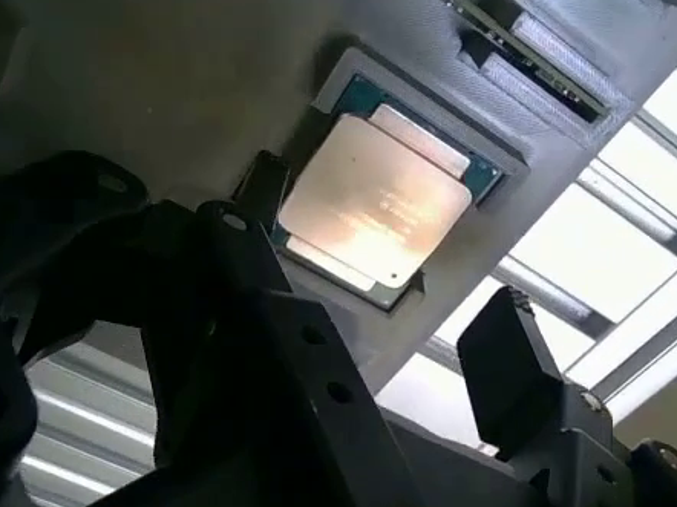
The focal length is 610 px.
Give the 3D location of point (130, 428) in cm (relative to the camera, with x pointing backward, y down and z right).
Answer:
(-23.8, 6.9, -8.1)

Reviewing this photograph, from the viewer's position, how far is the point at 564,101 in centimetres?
13.8

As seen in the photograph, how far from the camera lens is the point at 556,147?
16.5 centimetres

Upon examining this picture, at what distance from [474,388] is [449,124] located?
6.6 cm

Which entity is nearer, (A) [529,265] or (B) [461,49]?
(B) [461,49]

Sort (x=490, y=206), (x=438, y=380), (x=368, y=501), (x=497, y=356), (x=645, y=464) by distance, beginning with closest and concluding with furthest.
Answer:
(x=368, y=501)
(x=645, y=464)
(x=497, y=356)
(x=490, y=206)
(x=438, y=380)

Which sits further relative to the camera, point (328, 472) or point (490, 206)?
point (490, 206)

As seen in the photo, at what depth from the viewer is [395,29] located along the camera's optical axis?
0.501 feet

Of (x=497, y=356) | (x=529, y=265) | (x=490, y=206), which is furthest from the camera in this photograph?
(x=529, y=265)

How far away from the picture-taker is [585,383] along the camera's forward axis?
0.22m

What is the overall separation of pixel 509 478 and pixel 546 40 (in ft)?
0.30

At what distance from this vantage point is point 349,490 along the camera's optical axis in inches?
2.49

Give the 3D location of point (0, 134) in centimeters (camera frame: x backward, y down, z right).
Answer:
(-17.1, -3.3, -9.3)

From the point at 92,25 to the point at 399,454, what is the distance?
13.5 centimetres

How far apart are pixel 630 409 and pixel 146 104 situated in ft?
0.65

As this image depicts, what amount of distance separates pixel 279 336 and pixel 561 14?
114mm

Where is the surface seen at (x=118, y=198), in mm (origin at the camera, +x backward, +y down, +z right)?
(-101, -9, -36)

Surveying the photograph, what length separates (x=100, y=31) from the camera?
15.6 cm

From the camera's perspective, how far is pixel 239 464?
7.3 cm

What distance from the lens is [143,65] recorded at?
160 mm

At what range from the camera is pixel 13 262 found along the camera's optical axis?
0.260ft

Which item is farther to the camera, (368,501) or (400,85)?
(400,85)

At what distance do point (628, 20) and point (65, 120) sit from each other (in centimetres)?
14.9
